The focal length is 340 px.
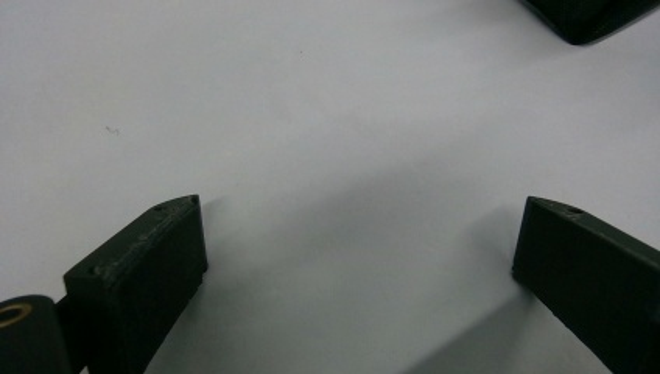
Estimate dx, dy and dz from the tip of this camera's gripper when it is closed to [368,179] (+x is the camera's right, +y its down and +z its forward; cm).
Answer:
(0.4, -1.0, 0.3)

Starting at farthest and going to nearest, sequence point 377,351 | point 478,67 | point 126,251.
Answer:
point 478,67 → point 377,351 → point 126,251

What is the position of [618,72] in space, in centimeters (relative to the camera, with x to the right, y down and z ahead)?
(11.7, -4.7, 13.6)

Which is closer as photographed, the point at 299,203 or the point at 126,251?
the point at 126,251

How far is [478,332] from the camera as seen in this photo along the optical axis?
0.312 ft

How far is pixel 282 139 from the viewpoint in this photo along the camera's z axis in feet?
0.410

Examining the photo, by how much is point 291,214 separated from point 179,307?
45 millimetres

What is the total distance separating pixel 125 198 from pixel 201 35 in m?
0.081

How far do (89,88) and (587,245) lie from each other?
175 millimetres

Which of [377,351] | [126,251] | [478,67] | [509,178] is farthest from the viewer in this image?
[478,67]

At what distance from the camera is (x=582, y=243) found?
6.9 cm

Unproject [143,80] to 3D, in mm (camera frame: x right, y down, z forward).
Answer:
(-77, -44, 139)

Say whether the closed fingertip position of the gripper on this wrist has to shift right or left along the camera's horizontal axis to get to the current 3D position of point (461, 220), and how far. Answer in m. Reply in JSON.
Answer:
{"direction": "right", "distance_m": 0.033}

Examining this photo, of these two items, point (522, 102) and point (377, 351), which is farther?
point (522, 102)

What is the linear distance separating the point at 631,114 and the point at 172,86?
17.9 cm

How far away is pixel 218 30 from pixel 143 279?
4.96 inches

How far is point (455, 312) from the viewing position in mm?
98

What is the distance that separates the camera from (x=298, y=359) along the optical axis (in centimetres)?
9.3

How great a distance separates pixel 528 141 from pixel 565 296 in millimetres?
68

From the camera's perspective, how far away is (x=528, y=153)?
0.395 feet

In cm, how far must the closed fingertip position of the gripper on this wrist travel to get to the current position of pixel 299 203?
2.0

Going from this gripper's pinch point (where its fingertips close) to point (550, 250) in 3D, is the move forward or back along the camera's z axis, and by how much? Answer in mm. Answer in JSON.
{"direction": "back", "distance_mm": 37}

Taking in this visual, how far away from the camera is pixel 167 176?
0.390 feet

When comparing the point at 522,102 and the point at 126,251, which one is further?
the point at 522,102

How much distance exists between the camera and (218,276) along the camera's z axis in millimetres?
104

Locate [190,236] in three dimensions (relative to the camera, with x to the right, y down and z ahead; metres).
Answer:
(-0.034, 0.012, 0.082)

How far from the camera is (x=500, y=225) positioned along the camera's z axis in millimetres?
109
